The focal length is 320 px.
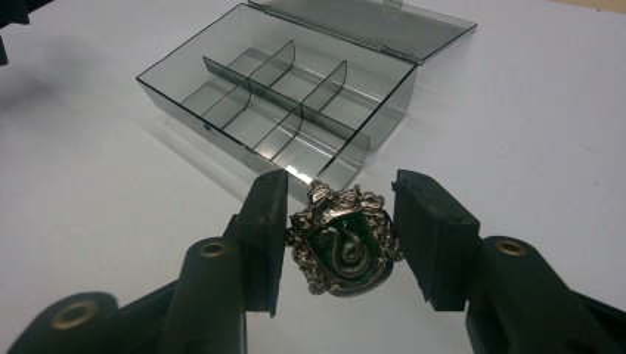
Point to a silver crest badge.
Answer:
(343, 242)

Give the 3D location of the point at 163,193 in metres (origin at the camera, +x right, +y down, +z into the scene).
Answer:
(-0.113, 0.012, 0.244)

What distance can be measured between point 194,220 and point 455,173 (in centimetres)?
18.6

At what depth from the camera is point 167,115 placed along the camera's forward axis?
0.292 metres

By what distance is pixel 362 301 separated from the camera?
0.604ft

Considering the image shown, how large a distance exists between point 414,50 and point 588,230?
194mm

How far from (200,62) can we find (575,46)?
327mm

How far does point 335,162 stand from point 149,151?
0.171 metres

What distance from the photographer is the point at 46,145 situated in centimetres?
29.1

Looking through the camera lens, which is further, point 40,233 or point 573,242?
point 40,233

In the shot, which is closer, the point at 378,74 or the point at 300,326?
the point at 300,326

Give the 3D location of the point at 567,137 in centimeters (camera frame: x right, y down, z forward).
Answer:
(18.1, -2.8, 22.5)

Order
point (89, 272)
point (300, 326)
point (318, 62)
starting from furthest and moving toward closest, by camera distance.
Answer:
1. point (318, 62)
2. point (89, 272)
3. point (300, 326)

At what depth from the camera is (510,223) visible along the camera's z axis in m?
0.197

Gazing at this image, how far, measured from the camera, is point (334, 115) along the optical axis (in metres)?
0.261

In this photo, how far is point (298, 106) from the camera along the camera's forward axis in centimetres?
24.3

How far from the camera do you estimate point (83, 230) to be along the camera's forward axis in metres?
0.235

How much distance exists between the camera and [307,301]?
18.8cm
